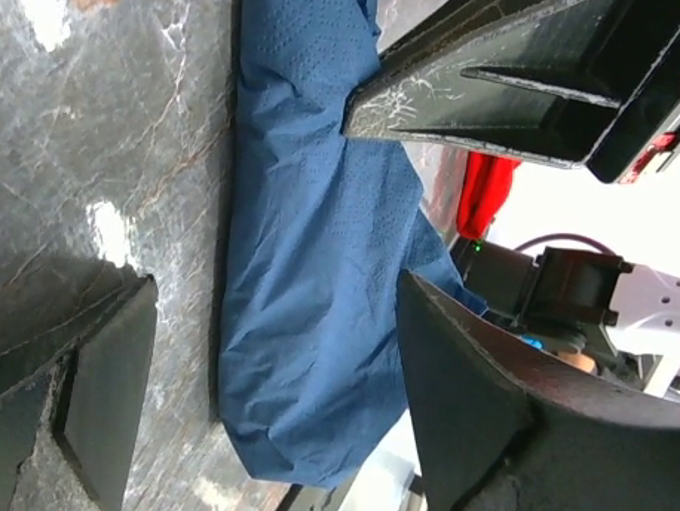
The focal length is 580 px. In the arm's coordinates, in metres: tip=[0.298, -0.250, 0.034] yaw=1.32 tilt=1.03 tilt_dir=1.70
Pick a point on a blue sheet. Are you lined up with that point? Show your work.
Blue sheet: pixel (328, 222)
Where the gripper would land, going straight down: (184, 252)
Gap right in the picture ~ 0.039 m
Gap up in the picture ~ -0.001 m
Picture right, in the arm's axes = (cos(yaw), sin(yaw)) = (cos(1.32), sin(1.32)) = (0.248, 0.969)
Picture up, in the arm's axes = (-sin(yaw), cos(yaw)) = (-0.969, 0.248)
Move = gap right * picture right + gap up * picture up = 0.039 * (0.248, 0.969) + (-0.001) * (-0.969, 0.248) = (0.011, 0.038) m
New position = tip + move = (0.298, -0.250) + (0.011, 0.038) = (0.309, -0.212) m
Length of the move = sqrt(0.011**2 + 0.038**2) = 0.040 m
Lined up (within 0.02 m)? 0.040 >= 0.02, so no
